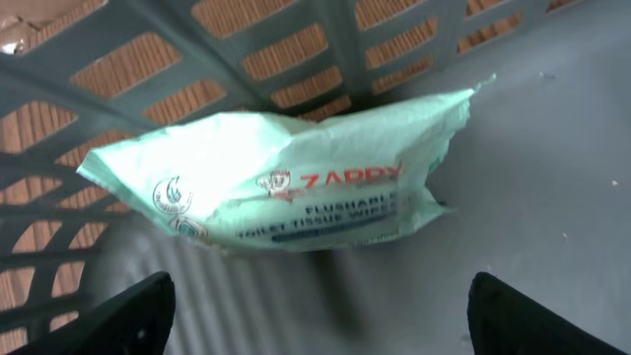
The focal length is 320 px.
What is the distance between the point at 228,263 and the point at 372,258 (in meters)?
0.076

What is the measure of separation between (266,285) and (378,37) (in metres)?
0.126

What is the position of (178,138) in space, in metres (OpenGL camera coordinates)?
(-0.046, 0.013, -0.107)

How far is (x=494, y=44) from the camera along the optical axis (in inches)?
5.38

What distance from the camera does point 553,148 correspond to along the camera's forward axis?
14.0cm

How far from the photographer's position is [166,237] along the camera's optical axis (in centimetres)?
17.9

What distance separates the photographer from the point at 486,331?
76 millimetres

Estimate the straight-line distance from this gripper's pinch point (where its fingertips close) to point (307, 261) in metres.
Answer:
0.066

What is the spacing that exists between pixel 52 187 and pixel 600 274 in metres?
0.224

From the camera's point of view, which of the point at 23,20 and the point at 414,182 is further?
the point at 23,20

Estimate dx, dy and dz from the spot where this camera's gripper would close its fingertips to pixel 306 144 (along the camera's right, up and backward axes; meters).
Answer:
(-0.002, 0.044, -0.006)

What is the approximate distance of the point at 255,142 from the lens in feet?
0.341

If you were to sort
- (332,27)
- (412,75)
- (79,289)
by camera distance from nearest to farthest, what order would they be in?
(332,27) → (412,75) → (79,289)

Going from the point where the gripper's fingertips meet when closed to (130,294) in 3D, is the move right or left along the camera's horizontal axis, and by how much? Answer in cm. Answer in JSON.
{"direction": "left", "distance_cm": 4.4}

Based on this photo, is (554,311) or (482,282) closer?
(482,282)

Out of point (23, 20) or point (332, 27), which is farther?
point (23, 20)

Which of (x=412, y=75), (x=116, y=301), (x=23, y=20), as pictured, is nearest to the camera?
(x=116, y=301)

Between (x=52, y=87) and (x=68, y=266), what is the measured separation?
12.4 cm

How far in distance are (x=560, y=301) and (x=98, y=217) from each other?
215 millimetres

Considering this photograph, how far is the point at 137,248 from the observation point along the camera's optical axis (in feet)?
0.591

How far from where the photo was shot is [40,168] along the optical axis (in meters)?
0.107

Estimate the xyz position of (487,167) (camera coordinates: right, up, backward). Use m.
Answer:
(0.078, 0.005, -0.145)

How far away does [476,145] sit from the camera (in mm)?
147

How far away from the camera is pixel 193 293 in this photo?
173mm

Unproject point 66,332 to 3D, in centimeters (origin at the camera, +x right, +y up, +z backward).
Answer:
(-4.8, -3.0, -6.1)

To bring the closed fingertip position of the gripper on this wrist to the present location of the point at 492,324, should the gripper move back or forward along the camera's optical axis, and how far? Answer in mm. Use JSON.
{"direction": "back", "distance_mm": 22}

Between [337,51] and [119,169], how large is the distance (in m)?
0.081
